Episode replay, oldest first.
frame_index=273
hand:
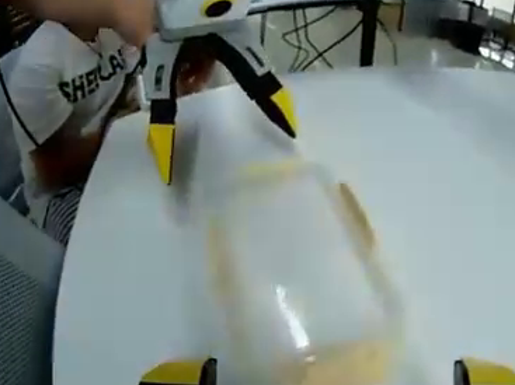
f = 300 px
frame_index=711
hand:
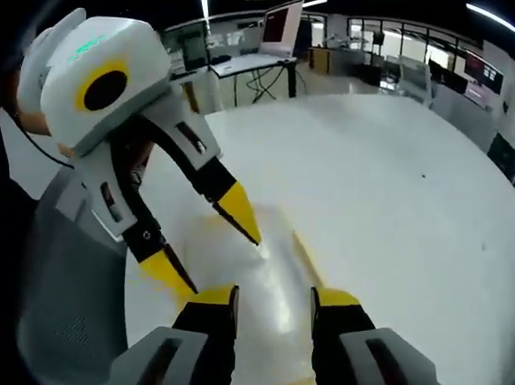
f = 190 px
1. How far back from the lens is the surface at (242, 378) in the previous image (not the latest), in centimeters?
14.9 cm
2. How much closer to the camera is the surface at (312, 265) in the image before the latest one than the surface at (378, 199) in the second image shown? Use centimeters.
7.1 cm
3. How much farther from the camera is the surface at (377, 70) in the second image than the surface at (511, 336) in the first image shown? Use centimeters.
297.5 cm
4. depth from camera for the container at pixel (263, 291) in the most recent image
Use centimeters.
20.1 cm
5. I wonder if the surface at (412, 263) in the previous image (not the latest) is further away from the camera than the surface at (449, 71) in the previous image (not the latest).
No
